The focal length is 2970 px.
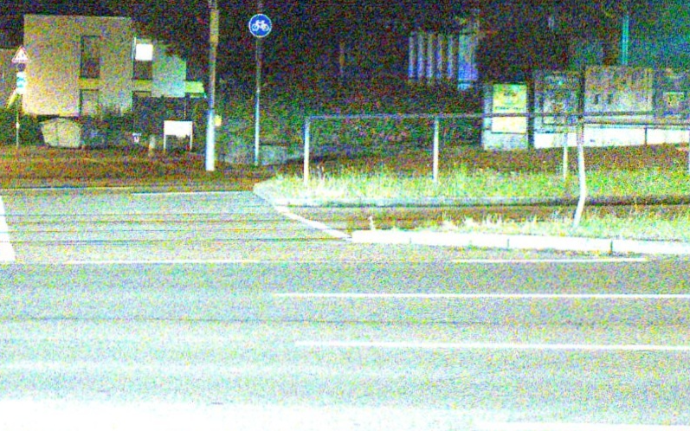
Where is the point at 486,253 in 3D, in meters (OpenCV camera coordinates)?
(1.17, 0.31, 24.67)

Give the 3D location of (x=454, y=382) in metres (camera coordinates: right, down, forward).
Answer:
(0.56, 0.86, 15.51)

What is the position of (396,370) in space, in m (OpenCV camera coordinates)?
(0.27, 0.82, 15.87)

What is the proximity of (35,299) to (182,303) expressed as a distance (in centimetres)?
102

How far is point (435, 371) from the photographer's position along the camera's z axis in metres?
15.8

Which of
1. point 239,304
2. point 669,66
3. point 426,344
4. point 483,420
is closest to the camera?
point 483,420

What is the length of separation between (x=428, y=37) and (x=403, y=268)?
4911 centimetres

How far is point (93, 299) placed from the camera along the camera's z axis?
20.0 meters

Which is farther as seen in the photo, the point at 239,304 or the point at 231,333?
the point at 239,304

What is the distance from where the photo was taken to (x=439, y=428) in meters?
13.5

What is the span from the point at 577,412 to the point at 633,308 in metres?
5.43

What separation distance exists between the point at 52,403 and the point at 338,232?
13.9 metres

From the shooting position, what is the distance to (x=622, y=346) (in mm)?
17239

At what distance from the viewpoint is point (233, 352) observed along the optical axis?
54.2 feet

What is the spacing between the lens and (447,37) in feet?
229

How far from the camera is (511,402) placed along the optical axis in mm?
14537

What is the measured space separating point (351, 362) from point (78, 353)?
5.03 feet

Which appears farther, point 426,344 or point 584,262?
point 584,262

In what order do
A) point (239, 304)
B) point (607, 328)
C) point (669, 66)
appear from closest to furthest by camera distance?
point (607, 328) < point (239, 304) < point (669, 66)

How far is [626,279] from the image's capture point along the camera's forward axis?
70.6ft

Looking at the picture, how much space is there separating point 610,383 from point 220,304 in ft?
15.9

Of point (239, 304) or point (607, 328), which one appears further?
point (239, 304)

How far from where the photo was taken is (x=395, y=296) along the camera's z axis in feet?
66.5
